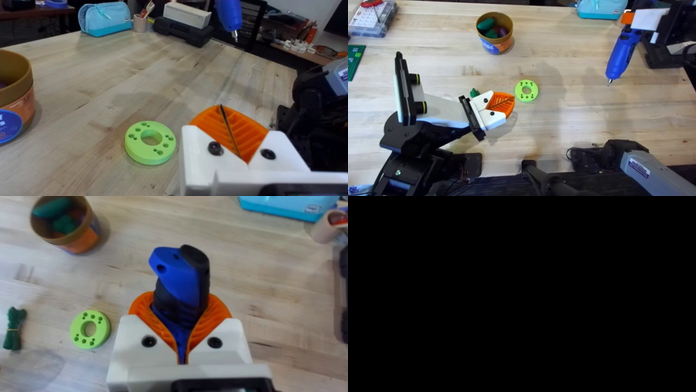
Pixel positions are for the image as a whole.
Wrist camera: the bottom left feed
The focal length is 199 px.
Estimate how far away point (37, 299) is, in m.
0.52
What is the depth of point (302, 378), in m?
0.42
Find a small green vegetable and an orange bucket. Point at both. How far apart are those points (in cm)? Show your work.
Small green vegetable: at (13, 326), depth ≈ 48.0 cm
Orange bucket: at (81, 240), depth ≈ 48.0 cm
Offset in the image plane ≈ 26.7 cm
Depth offset = 48.0 − 48.0 = 0.0 cm
Distance = √(offset in the image plane² + depth offset²) = √(26.7² + 0.0²) = 26.7 cm
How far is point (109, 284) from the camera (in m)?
0.52
